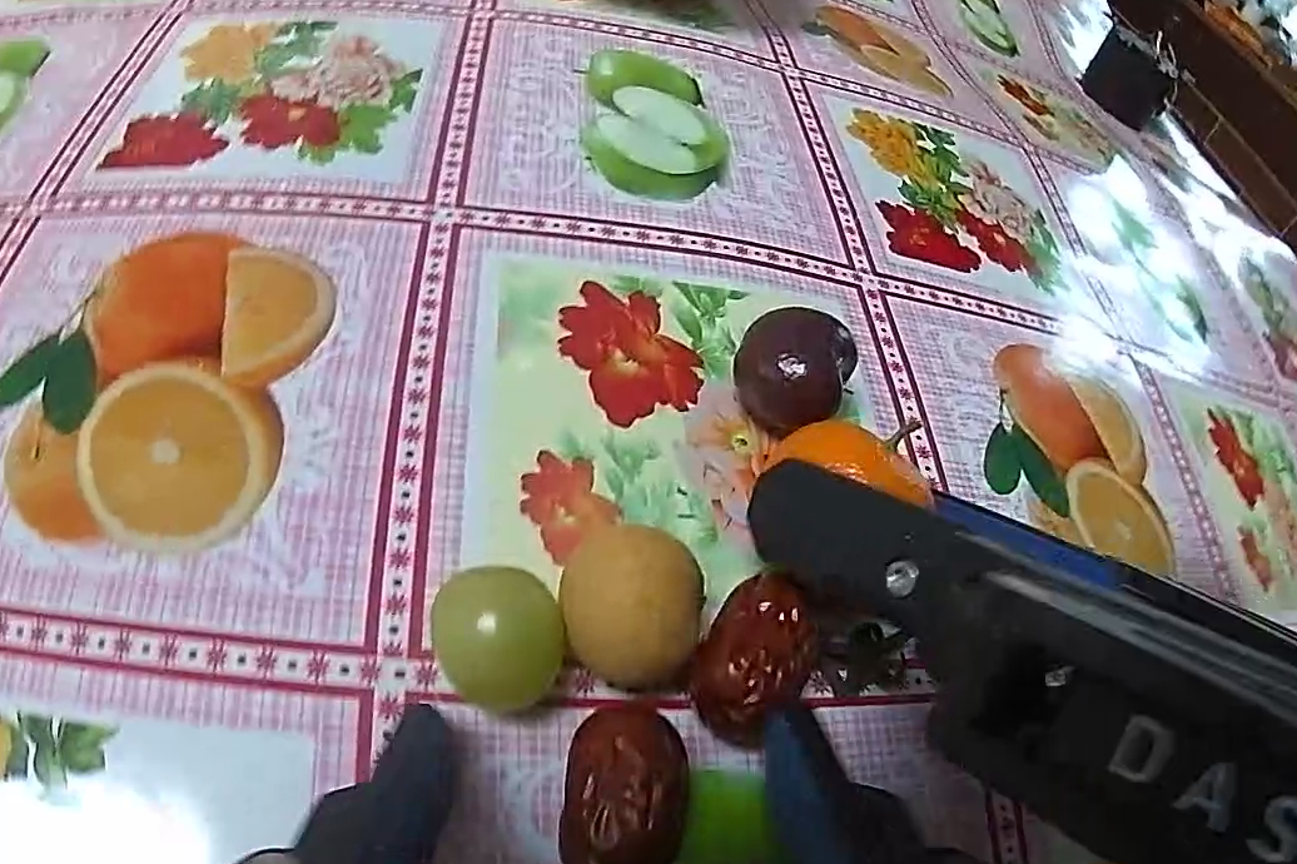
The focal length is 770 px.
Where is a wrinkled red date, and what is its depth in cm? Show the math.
Pixel: (627, 760)
Opposite edges: (564, 792), (686, 806)
Span in pixels = √((686 − 564)² + (806 − 792)²) = 123 px
Real span ≈ 1.9 cm
Distance from the camera = focal length × real span / span in pixels = 770 × 1.9 / 123 = 11.9 cm
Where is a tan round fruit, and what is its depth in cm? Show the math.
Pixel: (634, 585)
Opposite edges: (621, 686), (637, 527)
Span in pixels = √((637 − 621)² + (686 − 527)²) = 160 px
Real span ≈ 2.7 cm
Distance from the camera = focal length × real span / span in pixels = 770 × 2.7 / 160 = 13.0 cm
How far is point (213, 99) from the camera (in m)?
0.194
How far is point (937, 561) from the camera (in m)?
0.093
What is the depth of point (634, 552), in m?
0.127
